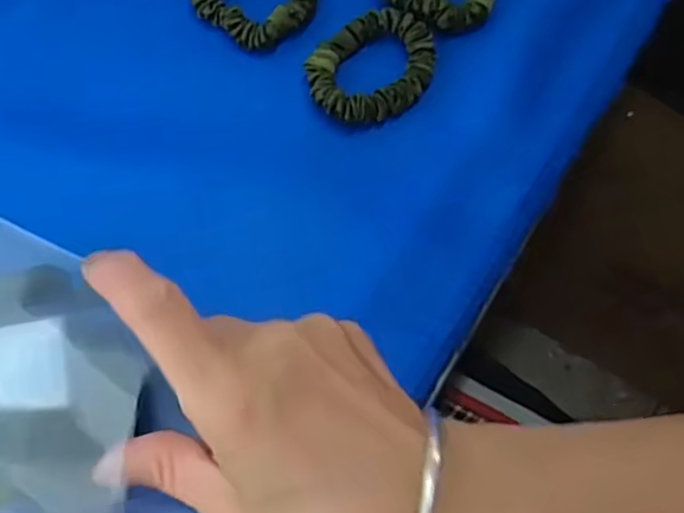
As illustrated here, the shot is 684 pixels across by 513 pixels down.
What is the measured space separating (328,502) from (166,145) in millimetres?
224

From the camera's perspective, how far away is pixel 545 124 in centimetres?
35.4

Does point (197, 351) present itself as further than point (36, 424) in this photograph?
No

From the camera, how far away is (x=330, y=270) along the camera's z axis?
336 mm

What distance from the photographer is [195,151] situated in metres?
0.36

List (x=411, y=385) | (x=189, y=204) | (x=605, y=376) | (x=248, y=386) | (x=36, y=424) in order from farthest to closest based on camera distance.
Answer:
(x=605, y=376)
(x=189, y=204)
(x=411, y=385)
(x=36, y=424)
(x=248, y=386)

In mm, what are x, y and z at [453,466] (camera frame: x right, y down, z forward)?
(33, 62, 213)

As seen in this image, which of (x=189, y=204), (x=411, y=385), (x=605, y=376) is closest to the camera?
(x=411, y=385)

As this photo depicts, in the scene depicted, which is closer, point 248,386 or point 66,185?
point 248,386

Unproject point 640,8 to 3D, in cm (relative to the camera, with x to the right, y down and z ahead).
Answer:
(16.6, -13.9, 38.5)

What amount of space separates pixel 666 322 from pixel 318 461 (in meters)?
0.75

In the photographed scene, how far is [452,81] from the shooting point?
36.8 centimetres

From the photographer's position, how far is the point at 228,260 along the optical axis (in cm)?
34.1

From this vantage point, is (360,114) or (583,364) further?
(583,364)

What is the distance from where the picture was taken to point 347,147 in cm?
35.5

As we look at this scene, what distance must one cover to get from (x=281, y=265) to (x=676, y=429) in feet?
0.58

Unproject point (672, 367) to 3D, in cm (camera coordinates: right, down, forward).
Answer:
(41.7, 13.9, 91.7)

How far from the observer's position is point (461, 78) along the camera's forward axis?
369 millimetres

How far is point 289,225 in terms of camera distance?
347 millimetres

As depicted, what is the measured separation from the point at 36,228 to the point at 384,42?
0.688 ft

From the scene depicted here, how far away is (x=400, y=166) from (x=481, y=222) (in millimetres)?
49

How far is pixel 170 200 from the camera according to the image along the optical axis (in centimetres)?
35.1

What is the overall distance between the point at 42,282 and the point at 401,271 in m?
0.16
